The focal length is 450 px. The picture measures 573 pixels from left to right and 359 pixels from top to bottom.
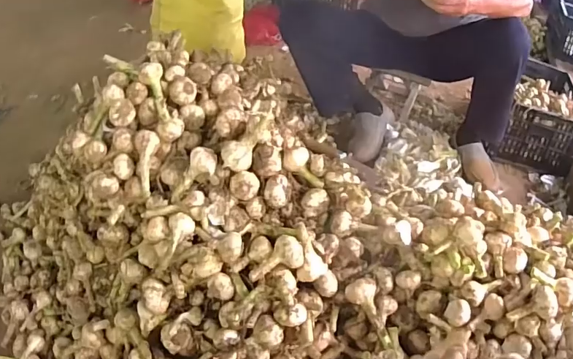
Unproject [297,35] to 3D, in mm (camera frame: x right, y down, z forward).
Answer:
(21, -408, 1239)

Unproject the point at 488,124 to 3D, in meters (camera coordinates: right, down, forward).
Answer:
(0.554, -0.163, 1.158)

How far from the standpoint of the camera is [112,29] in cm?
212.4

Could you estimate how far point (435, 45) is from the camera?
1.18 metres

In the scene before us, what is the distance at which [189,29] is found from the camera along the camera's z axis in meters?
1.49

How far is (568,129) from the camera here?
3.717 ft

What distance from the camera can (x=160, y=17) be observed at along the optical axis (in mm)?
1492

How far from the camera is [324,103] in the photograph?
1361 mm

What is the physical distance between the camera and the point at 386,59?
1.26 m

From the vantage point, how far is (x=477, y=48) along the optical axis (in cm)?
109.3

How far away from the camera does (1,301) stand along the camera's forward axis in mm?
895

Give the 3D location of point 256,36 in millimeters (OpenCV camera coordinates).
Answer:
(-143, -626, 1917)
